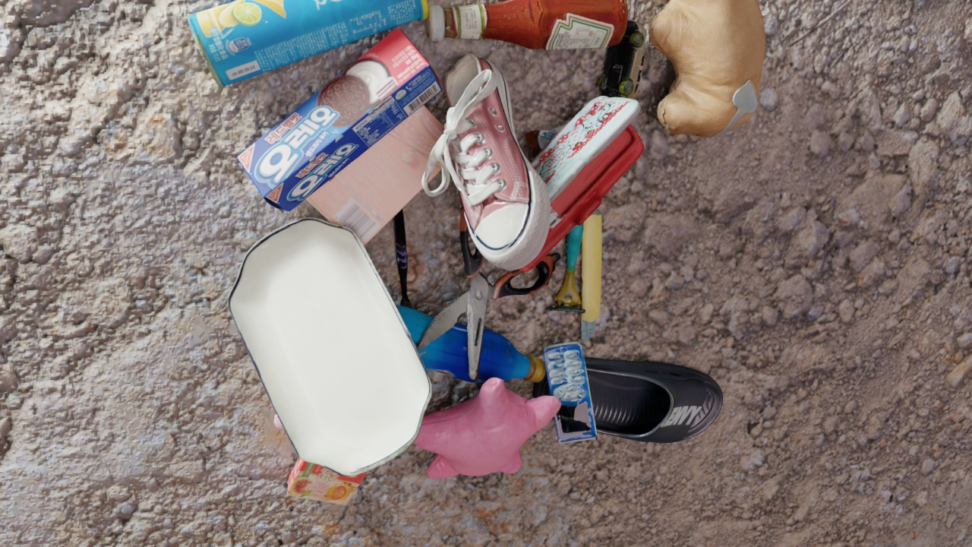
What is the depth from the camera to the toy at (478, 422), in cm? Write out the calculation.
Opposite edges: (427, 476), (559, 399)
Physical span across the view ≈ 18.0 cm
Apparent span = √((559 - 427)² + (476 - 399)²) = 153 px
Focal length ≈ 700 px
Distance = focal length × physical span / apparent span = 700 × 18.0 / 153 = 82.4 cm
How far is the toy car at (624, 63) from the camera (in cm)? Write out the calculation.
Opposite edges: (635, 22), (614, 96)
Physical span across the view ≈ 8.6 cm
Apparent span = √((635 - 614)² + (96 - 22)²) = 77 px
Distance = focal length × physical span / apparent span = 700 × 8.6 / 77 = 78.2 cm
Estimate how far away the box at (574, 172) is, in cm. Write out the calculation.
Opposite edges: (642, 142), (520, 270)
Physical span across the view ≈ 18.6 cm
Apparent span = √((642 - 520)² + (270 - 142)²) = 177 px
Distance = focal length × physical span / apparent span = 700 × 18.6 / 177 = 73.6 cm
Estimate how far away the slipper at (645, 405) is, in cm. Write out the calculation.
Opposite edges: (591, 395), (722, 404)
Physical span across the view ≈ 16.8 cm
Apparent span = √((722 - 591)² + (404 - 395)²) = 131 px
Distance = focal length × physical span / apparent span = 700 × 16.8 / 131 = 89.8 cm
